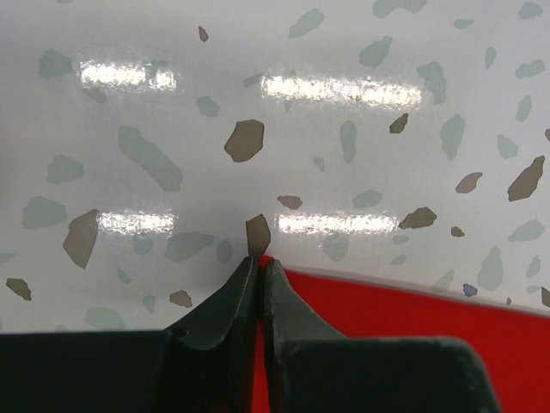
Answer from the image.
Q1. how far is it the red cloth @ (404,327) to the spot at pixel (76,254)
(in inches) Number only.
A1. 6.5

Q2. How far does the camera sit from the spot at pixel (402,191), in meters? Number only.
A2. 0.156

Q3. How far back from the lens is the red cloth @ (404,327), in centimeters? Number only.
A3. 18.0

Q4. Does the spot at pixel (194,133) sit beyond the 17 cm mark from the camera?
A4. No

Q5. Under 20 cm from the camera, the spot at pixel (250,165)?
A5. Yes

